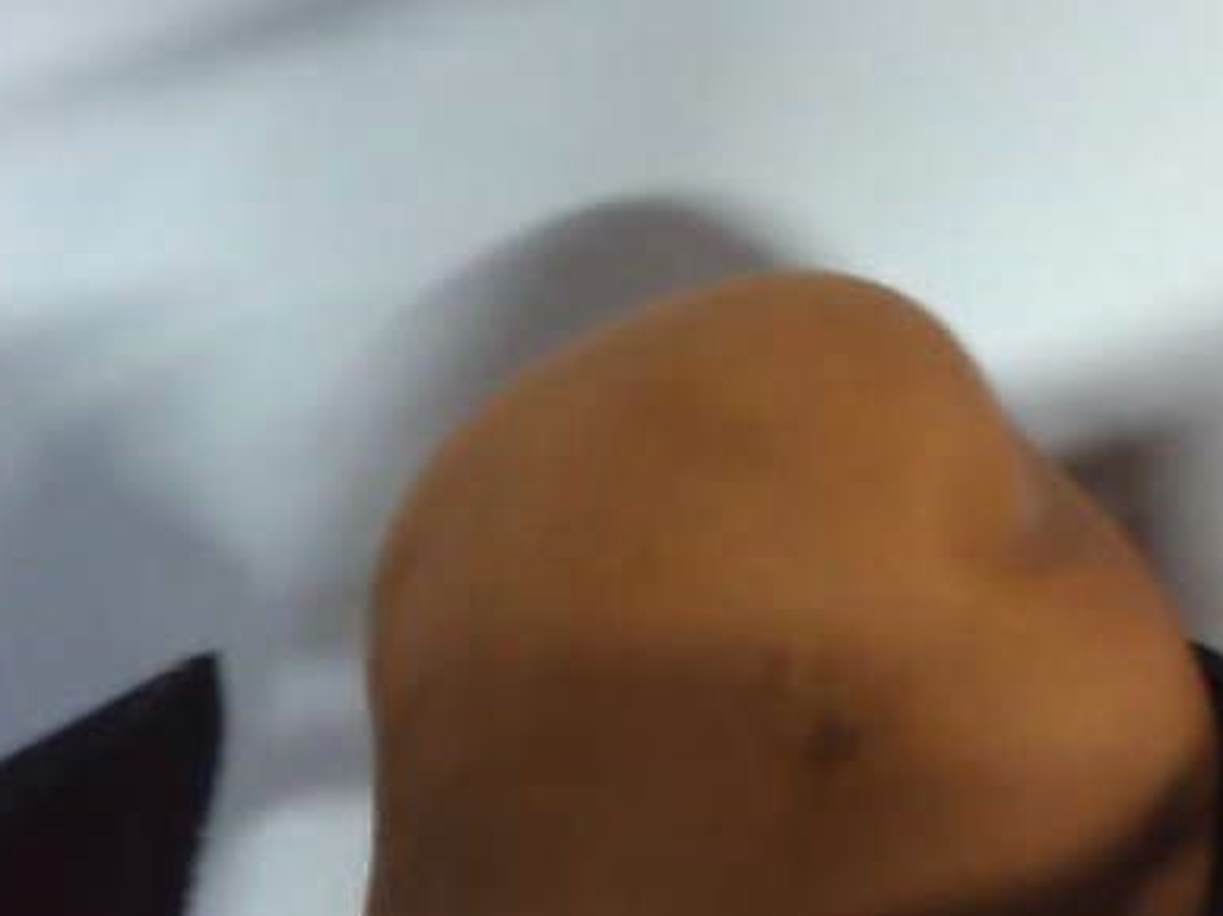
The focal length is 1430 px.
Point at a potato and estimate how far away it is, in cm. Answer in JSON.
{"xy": [793, 724], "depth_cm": 9.1}
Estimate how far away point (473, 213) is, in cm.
15.7
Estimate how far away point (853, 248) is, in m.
0.159
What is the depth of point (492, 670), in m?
0.100
